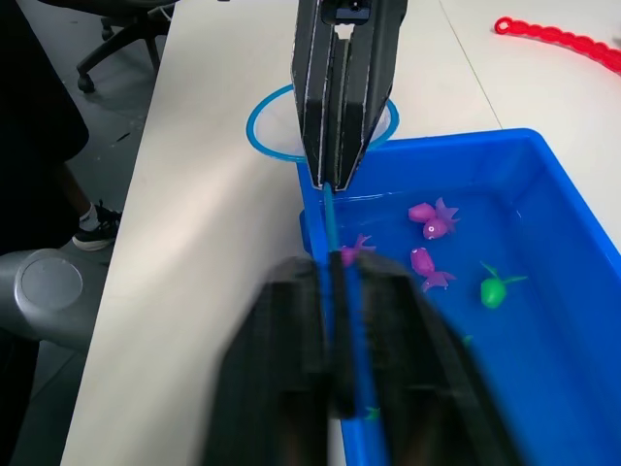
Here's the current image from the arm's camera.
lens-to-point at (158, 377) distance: 26.1 cm
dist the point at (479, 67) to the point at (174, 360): 45.5 cm
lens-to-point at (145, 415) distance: 24.8 cm
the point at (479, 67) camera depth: 45.3 cm
